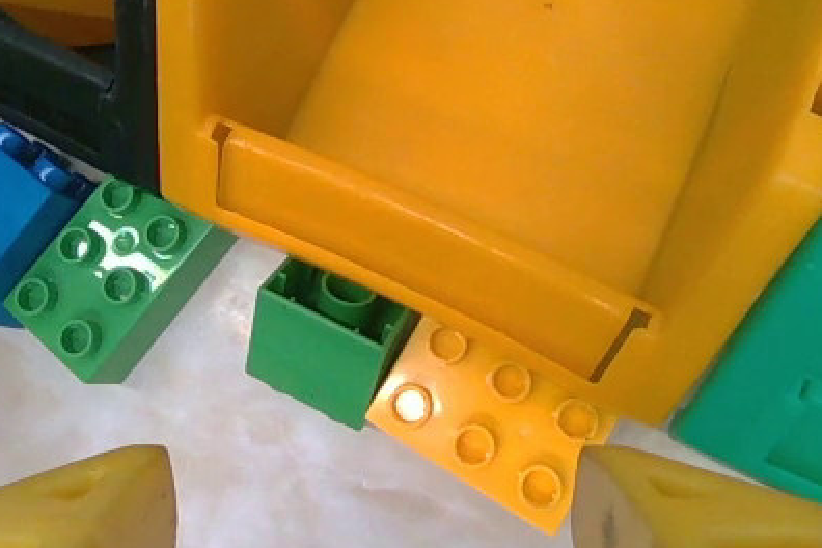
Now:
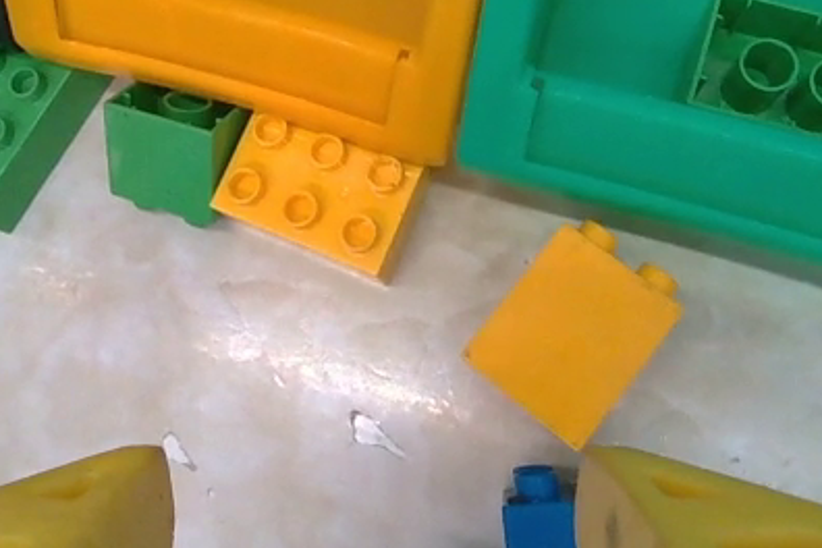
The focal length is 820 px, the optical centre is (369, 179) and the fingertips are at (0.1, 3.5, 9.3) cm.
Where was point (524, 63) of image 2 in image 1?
[800, 373]
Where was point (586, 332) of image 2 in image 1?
out of view
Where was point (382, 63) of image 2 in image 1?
[609, 317]
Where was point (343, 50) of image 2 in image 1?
[563, 293]
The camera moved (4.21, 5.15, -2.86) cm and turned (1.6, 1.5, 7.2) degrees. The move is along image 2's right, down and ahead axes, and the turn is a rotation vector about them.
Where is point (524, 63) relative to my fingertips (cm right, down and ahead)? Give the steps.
In image 1: (800, 373)
Lens distortion: small
With the camera's turn undone = (800, 373) rotated by (-1.6, -1.5, -7.2) degrees = (798, 340)
Shift in y = 340 - 63 = 277 px
Pixels from centre = 340 - 179 = 161 px
Depth = (focal length × move down - pixels from centre × move ahead) / shift = (820 × 5.15 - 161 × (-2.86)) / 277 = (4223 - (-460.46)) / 277 = 4683.46 / 277 = 16.9 cm
Right of the camera = (x - centre x) × depth / focal length = (524 - 369) × 16.9 / 820 = 3.2 cm
Down from the camera = (y - centre y) × depth / focal length = (63 - 179) × 16.9 / 820 = -2.4 cm
Offset = (right, down, depth) - fingertips = (3.2, -2.4, 16.9) - (0.1, 3.5, 9.3) = (3.1, -5.9, 7.6) cm
Between the fingers? no
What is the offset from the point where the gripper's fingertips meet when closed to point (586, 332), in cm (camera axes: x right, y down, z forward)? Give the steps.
In image 1: out of view, so can't triangulate
Depth ≈ 17.6 cm
Right of the camera = (x - centre x) × depth / focal length = (586 - 369) × 17.6 / 820 = 4.7 cm
Down from the camera = (y - centre y) × depth / focal length = (332 - 179) × 17.6 / 820 = 3.3 cm
Offset = (right, down, depth) - fingertips = (4.7, 3.3, 17.6) - (0.1, 3.5, 9.3) = (4.6, -0.2, 8.3) cm
Between the fingers? no
